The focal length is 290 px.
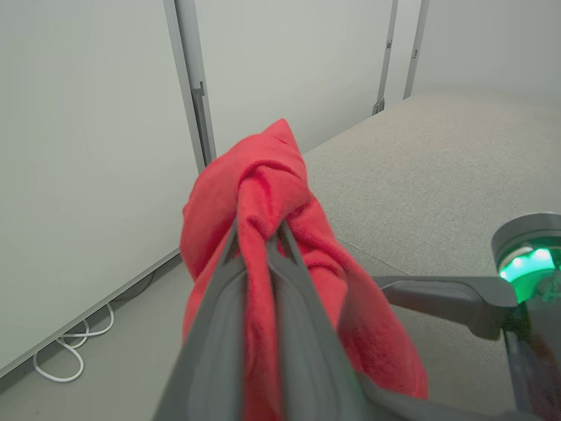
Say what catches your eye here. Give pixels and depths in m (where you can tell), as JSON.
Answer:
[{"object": "red garment", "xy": [256, 176]}, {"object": "seat", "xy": [448, 158], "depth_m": 0.576}]

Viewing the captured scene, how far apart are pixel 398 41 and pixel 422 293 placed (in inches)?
60.25

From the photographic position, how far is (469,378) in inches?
14.11

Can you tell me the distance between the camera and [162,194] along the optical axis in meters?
0.714

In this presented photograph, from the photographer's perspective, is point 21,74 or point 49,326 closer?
point 21,74

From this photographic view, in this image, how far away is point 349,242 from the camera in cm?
44.4

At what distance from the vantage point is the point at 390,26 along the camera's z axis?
4.197 ft

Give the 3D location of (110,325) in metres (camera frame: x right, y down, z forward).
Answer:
(-0.435, 0.296, 0.711)

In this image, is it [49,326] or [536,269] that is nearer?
[536,269]

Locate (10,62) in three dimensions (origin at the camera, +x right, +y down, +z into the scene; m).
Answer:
(-0.426, -0.234, 0.403)

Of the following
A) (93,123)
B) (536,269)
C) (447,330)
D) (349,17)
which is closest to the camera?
(536,269)

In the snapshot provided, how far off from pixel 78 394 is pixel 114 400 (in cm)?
8.6

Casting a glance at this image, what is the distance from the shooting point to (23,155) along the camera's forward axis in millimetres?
460

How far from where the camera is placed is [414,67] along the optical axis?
132.9cm

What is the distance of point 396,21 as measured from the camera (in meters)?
1.275

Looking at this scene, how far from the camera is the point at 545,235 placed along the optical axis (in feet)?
0.451

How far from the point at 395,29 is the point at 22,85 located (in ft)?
4.725

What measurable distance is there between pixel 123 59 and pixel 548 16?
1.340 metres
